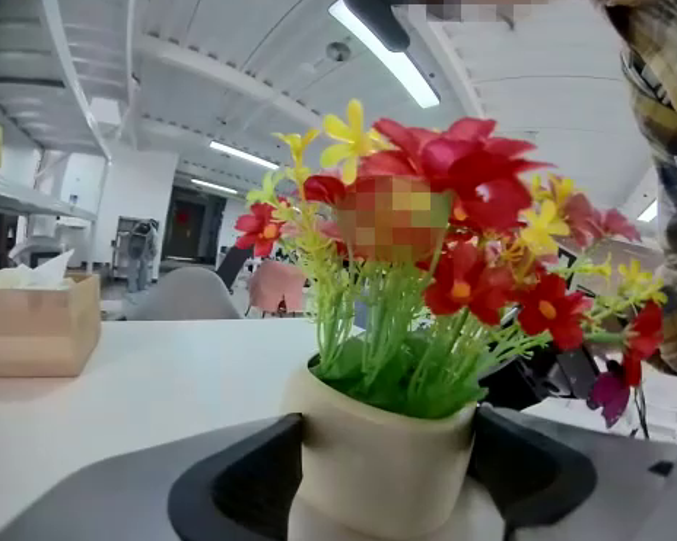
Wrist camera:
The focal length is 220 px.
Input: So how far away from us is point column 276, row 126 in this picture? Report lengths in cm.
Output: 325.6
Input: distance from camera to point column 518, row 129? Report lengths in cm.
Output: 180.3
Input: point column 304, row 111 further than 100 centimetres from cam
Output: Yes
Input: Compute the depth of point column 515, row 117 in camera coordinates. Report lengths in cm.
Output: 167.7
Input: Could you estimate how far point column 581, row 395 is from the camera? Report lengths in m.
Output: 0.092
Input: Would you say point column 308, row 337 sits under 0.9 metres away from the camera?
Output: Yes
